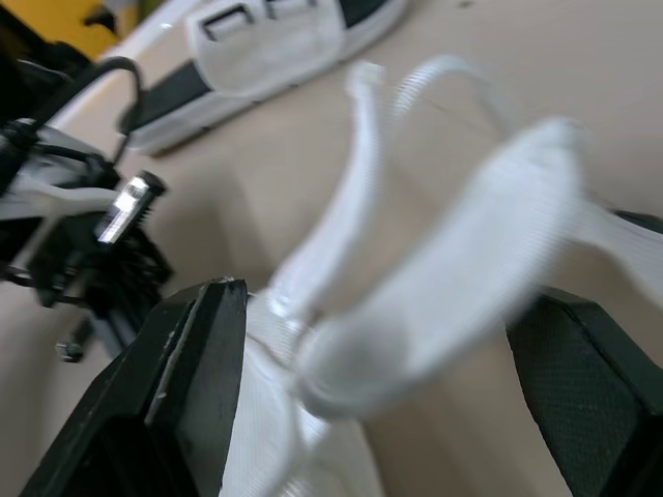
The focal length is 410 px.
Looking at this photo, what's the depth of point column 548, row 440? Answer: 78 mm
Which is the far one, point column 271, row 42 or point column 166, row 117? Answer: point column 166, row 117
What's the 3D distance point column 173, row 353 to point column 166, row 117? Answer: 307 mm
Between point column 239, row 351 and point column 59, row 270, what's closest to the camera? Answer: point column 239, row 351
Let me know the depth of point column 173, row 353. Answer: 64 mm
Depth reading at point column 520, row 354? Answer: 85 mm
